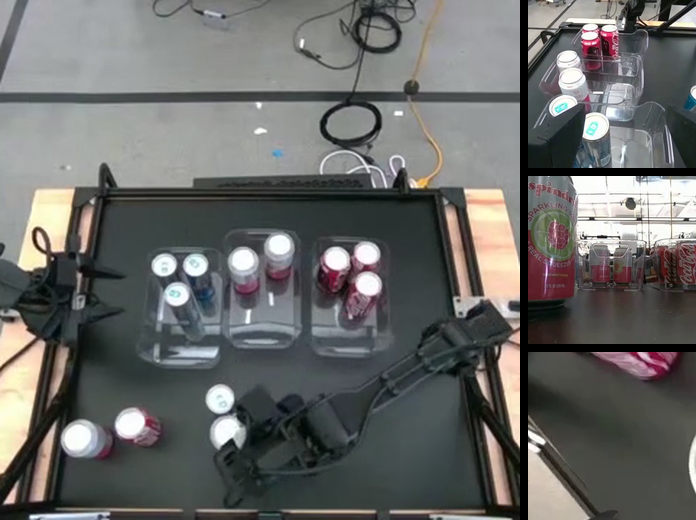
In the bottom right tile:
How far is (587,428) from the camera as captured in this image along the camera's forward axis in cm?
38.4

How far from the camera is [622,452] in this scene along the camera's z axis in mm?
350

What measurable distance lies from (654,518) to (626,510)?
0.03m

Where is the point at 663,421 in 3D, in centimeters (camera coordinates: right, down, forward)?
(4.8, -1.4, 32.6)

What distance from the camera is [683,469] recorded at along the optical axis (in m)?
0.30

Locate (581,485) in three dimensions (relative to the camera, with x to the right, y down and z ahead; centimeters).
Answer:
(-2.9, 5.1, 37.7)

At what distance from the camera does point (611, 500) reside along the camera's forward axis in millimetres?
350

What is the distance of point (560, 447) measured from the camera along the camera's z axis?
1.329ft

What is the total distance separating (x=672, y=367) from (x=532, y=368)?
7.54 inches

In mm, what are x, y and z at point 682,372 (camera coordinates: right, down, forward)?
(64, -58, 322)

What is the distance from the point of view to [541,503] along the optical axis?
0.41 metres

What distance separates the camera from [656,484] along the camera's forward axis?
320 millimetres

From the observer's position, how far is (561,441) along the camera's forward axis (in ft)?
1.33

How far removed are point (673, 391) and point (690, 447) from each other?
0.182 ft

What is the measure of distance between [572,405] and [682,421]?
13.7 cm

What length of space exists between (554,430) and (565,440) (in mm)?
22

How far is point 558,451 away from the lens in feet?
1.33
